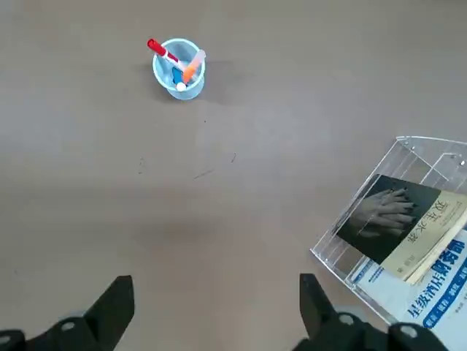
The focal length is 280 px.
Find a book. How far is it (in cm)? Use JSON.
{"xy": [401, 223], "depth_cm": 48.8}
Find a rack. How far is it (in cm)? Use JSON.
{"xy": [433, 162], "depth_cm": 61.9}
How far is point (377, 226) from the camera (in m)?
0.53
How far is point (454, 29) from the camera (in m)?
0.60
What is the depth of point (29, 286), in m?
0.60
